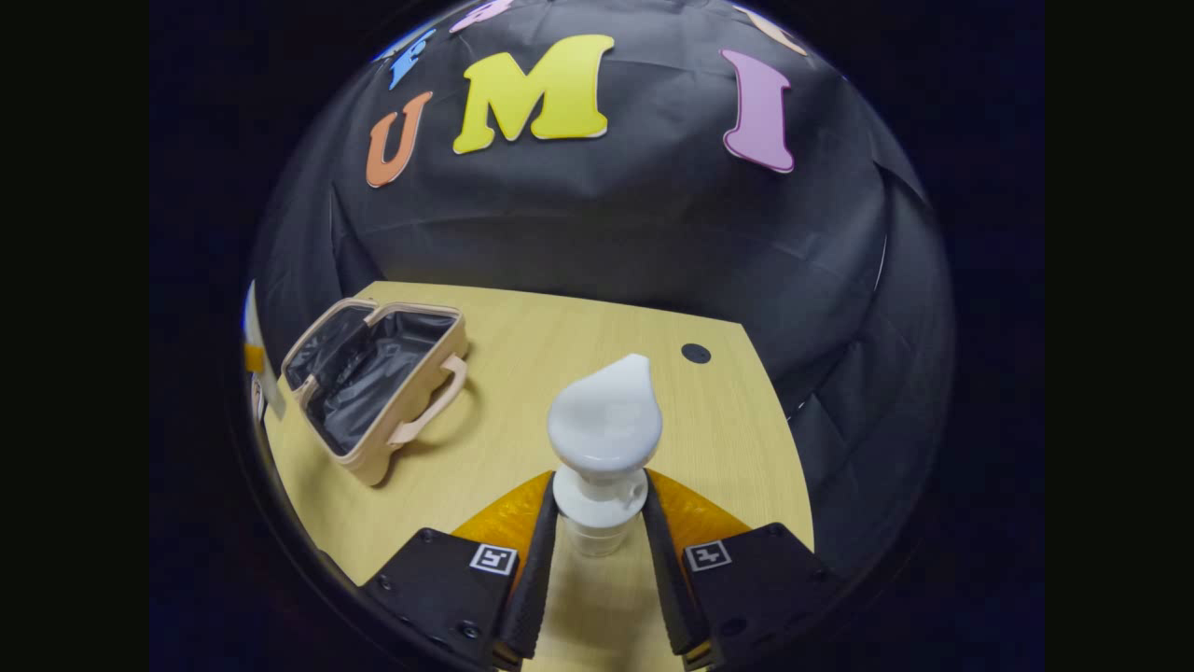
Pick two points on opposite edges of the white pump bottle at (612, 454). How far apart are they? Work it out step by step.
True size ≈ 2.6 cm
Opposite edges: (561, 459), (654, 451)
Size in the image = sqrt((654 - 561)^2 + (459 - 451)^2) = 93 px
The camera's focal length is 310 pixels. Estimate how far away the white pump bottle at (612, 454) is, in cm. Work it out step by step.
Depth = focal length * true size / size in the image = 310 * 2.6 / 93 = 8.7 cm
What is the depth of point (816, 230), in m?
0.467
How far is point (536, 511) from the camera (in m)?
0.107
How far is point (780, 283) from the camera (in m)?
0.571
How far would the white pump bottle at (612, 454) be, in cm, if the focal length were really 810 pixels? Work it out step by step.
Depth = focal length * true size / size in the image = 810 * 2.6 / 93 = 22.6 cm
